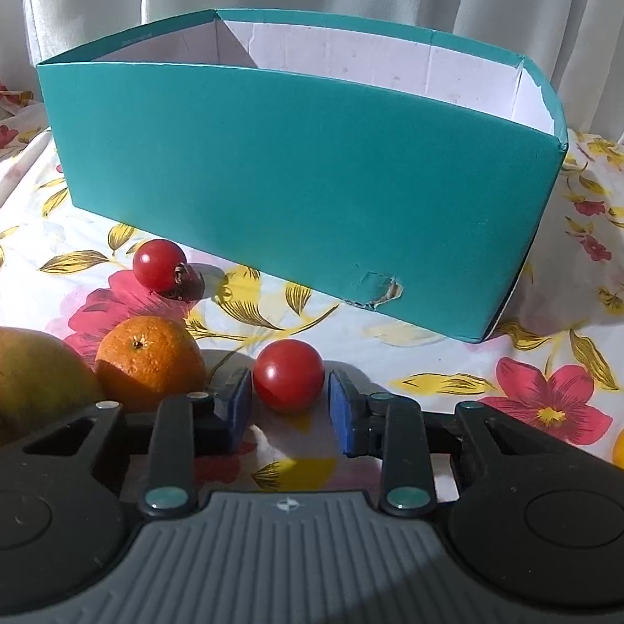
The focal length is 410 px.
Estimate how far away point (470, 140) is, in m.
0.13
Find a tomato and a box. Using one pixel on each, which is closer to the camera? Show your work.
Tomato: at (289, 374), depth ≈ 15.0 cm
Box: at (299, 206), depth ≈ 17.9 cm
Compare the depths: 15.0 < 17.9
Closer: tomato
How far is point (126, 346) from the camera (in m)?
0.14
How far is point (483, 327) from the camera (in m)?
0.18
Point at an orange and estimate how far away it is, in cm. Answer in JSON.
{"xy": [149, 363], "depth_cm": 14.0}
